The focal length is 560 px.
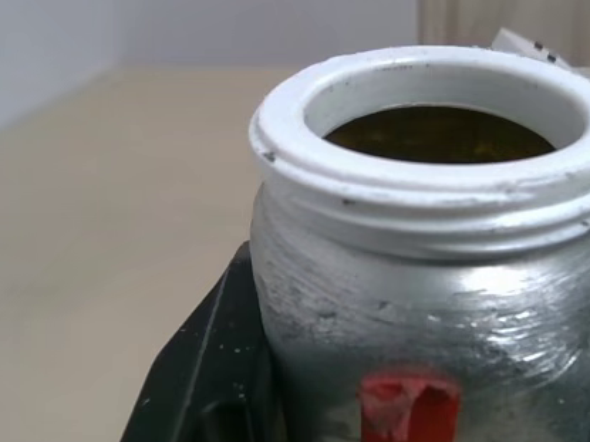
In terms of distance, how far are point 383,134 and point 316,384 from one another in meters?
0.03

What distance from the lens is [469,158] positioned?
2.87 inches

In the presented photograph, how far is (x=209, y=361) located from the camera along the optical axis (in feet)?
0.21

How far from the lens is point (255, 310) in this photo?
2.75 inches

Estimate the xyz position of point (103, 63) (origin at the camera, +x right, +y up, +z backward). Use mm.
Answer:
(-279, 232, -846)

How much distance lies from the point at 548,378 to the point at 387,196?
25mm

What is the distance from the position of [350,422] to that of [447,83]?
4.2 cm

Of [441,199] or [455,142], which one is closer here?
[441,199]

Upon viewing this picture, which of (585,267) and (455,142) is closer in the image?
(585,267)

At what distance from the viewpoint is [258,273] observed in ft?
0.21

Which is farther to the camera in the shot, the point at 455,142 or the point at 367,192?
the point at 455,142

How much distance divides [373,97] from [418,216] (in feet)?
0.08

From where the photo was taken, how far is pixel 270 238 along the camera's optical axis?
61 millimetres

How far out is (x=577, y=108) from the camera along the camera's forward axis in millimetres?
61

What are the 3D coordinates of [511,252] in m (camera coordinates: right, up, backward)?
(0.020, -0.003, -0.051)

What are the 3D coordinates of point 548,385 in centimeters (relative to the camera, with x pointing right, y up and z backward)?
(2.6, -1.7, -5.5)

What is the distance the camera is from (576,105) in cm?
6.1

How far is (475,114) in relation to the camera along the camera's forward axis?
70 millimetres

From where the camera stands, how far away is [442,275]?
52mm

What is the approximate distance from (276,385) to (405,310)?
0.072 ft

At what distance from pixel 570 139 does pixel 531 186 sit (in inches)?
0.67
